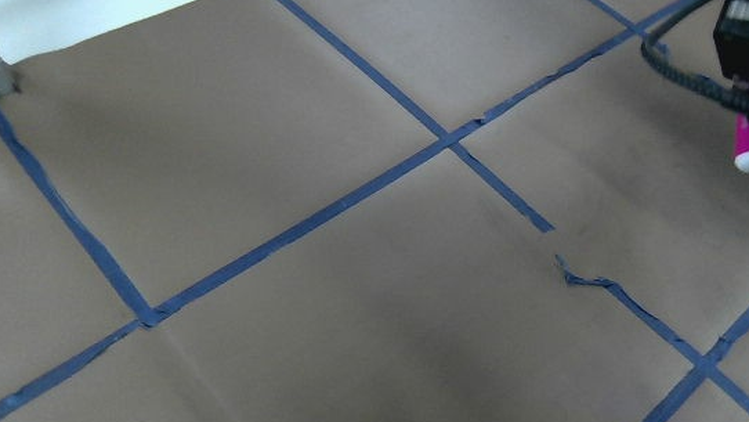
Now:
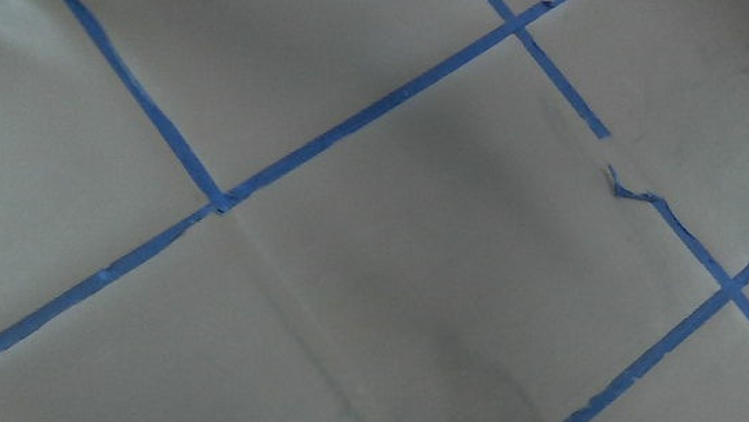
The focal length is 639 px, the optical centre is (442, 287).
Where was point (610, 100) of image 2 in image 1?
[548, 197]
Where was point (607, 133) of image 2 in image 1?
[550, 227]
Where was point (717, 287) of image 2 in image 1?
[690, 365]
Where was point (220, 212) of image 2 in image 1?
[147, 327]
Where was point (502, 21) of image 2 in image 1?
[436, 138]
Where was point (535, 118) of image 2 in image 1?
[476, 218]
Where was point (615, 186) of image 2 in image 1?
[565, 274]
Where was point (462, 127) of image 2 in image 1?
[402, 231]
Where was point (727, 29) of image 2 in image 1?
[652, 132]
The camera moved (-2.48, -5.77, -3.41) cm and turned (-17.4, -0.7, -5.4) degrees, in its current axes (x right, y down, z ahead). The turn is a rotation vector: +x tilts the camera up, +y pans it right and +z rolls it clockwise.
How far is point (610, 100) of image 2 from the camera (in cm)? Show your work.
In image 1: (548, 197)
Lens distortion: small
Corrected for the turn = (548, 197) rotated by (17.4, 0.7, 5.4) degrees = (585, -4)
Shift in y = -4 - 100 = -104 px
Pixels from centre = -4 - 287 = -291 px
Depth = (focal length · move down - pixels from centre · move ahead) / shift = (639 · (-5.77) - (-291) · (-3.41)) / (-104) = (-3687.03 - 992.31) / (-104) = -4679.34 / (-104) = 45.0 cm
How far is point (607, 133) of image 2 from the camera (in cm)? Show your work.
In image 1: (550, 227)
Lens distortion: small
Corrected for the turn = (550, 227) rotated by (17.4, 0.7, 5.4) degrees = (582, 31)
Shift in y = 31 - 133 = -102 px
Pixels from centre = 31 - 287 = -256 px
Depth = (focal length · move down - pixels from centre · move ahead) / shift = (639 · (-5.77) - (-256) · (-3.41)) / (-102) = (-3687.03 - 872.96) / (-102) = -4559.99 / (-102) = 44.7 cm
